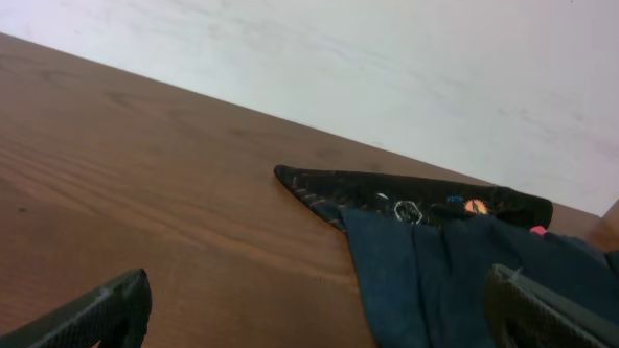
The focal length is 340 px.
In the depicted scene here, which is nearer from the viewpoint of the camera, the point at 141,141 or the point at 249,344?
the point at 249,344

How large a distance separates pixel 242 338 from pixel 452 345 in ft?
0.516

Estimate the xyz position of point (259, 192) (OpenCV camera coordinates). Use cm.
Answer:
(-6.0, 2.3, 41.4)

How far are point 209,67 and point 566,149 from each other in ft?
1.988

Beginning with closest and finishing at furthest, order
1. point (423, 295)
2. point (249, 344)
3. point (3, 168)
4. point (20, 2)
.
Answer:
point (249, 344), point (423, 295), point (3, 168), point (20, 2)

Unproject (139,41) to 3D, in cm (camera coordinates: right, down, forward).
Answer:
(-28.6, -22.4, 56.9)

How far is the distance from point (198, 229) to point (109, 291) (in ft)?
0.871

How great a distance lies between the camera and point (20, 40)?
587 mm

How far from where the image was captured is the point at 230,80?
0.578m

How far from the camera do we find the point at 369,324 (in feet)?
0.962

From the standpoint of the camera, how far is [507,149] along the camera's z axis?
0.559 metres

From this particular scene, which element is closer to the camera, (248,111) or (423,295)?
(423,295)

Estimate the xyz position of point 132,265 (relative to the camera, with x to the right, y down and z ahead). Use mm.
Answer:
(-147, 76, 283)

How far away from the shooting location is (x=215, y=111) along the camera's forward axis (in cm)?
56.0

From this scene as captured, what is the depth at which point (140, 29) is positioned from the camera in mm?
559

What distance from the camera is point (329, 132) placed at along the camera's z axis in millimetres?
596

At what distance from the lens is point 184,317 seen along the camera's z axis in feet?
0.845

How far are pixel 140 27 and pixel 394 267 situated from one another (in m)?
0.541

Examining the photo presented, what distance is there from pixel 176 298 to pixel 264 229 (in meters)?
0.116

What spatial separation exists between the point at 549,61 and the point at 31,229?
0.656 meters

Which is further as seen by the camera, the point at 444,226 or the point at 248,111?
the point at 248,111

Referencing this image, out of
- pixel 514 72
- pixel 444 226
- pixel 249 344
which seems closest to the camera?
pixel 249 344

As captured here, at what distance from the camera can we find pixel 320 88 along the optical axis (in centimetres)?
55.9
